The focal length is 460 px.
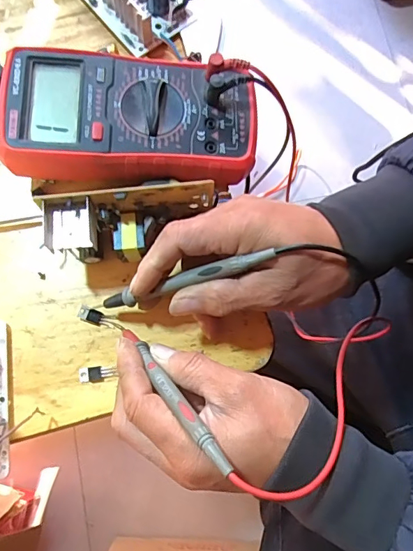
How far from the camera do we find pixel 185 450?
253 mm

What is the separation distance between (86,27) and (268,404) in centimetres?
34.0

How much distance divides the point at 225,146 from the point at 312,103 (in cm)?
74.8

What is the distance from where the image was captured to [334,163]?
95.4 cm

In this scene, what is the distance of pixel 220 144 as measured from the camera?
12.92 inches

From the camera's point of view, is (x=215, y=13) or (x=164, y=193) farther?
(x=215, y=13)

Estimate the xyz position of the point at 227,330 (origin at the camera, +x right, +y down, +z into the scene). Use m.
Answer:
(0.016, 0.041, 0.338)

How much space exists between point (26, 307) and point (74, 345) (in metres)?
0.05

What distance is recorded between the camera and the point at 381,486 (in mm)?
260

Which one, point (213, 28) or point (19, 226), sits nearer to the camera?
point (19, 226)

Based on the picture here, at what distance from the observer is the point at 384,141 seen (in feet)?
3.19

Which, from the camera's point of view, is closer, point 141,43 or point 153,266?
point 153,266

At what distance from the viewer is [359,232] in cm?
28.9

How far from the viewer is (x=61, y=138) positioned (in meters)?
0.31

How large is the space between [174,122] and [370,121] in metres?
0.80

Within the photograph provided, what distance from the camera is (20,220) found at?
0.35m

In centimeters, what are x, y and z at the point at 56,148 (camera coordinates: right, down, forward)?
(-10.3, -8.7, 30.9)

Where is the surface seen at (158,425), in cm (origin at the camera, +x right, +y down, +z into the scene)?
(-2.8, 8.6, 25.9)

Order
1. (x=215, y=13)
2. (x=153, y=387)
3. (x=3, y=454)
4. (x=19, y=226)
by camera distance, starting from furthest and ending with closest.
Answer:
(x=215, y=13) → (x=19, y=226) → (x=3, y=454) → (x=153, y=387)

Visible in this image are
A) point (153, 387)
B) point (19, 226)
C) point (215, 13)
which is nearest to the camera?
point (153, 387)

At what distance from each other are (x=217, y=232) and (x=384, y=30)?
979 millimetres

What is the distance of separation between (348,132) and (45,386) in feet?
2.83

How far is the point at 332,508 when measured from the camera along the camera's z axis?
255 millimetres
